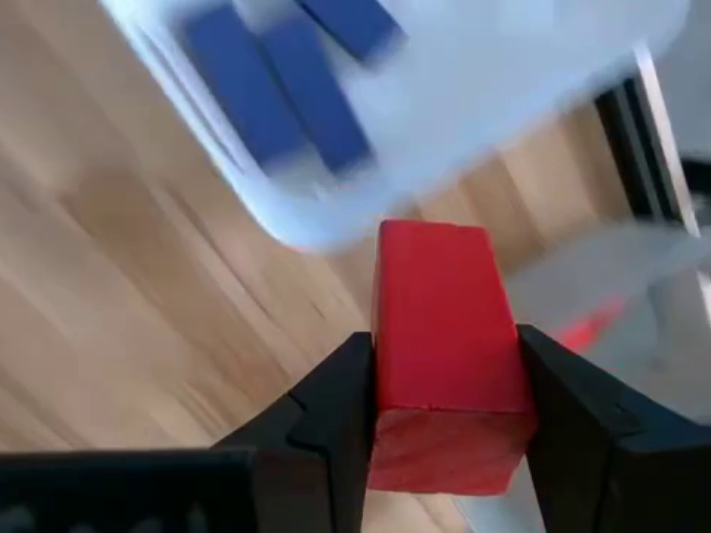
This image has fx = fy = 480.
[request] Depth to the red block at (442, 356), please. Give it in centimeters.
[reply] 8.8 centimeters, roughly.
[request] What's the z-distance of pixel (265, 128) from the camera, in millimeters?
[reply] Its depth is about 230 millimeters.
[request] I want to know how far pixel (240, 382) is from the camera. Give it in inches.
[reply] Its depth is about 11.4 inches.
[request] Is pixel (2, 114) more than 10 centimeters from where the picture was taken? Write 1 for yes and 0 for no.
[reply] 1
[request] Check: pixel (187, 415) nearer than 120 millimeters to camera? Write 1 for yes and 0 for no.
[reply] 0
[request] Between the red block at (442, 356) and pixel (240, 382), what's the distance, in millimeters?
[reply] About 225 millimeters apart.
